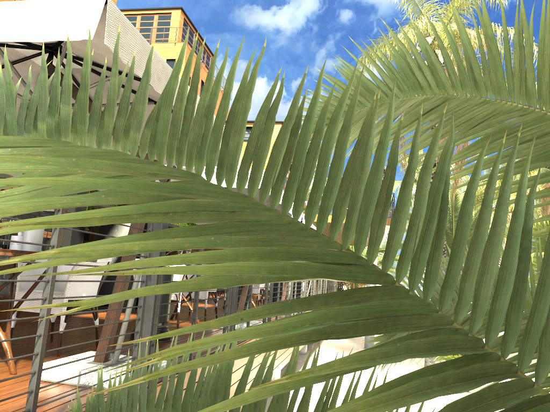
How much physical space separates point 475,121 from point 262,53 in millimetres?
745

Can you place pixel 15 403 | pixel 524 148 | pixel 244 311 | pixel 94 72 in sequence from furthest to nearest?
pixel 94 72
pixel 15 403
pixel 524 148
pixel 244 311

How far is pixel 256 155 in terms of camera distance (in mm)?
660

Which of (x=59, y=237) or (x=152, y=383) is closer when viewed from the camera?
(x=152, y=383)

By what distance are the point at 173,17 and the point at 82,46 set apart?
32114mm

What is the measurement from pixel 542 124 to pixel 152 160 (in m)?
0.93

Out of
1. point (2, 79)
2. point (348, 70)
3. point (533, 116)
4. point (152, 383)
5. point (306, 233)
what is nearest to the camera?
point (306, 233)

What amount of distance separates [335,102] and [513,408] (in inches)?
64.9

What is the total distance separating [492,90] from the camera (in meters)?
1.30

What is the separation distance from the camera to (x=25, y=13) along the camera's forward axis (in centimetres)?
216

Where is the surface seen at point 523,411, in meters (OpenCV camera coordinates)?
(0.21, 0.18, 0.40)

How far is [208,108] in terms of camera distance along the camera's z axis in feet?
2.38

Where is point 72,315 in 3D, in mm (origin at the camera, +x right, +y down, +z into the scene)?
(-2643, 1554, 6224)

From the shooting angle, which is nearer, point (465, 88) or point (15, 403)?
point (465, 88)

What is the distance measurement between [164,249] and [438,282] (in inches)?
73.1

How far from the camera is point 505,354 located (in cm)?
47

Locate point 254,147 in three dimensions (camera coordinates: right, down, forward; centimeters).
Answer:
(-3, -7, 68)

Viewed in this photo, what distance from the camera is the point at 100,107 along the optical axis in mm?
822

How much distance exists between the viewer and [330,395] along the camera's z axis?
1.09 metres

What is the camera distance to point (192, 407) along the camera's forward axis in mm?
1191

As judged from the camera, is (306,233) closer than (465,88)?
Yes

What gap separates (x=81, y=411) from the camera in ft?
5.09

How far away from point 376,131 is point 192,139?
1.05 meters
